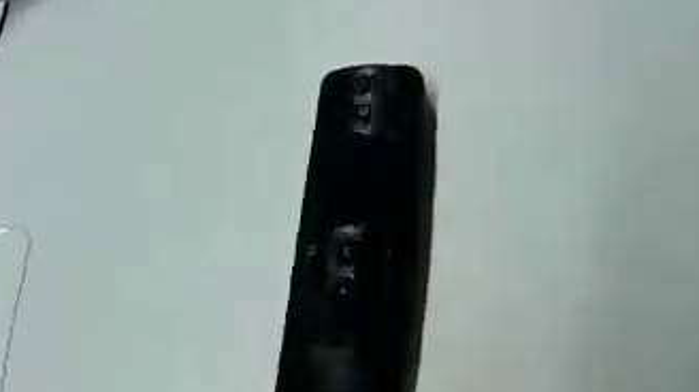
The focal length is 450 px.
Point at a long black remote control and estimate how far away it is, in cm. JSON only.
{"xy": [348, 301], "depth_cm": 13.0}
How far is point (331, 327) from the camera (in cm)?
12.9
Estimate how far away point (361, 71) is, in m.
0.148
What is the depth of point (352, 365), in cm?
12.5
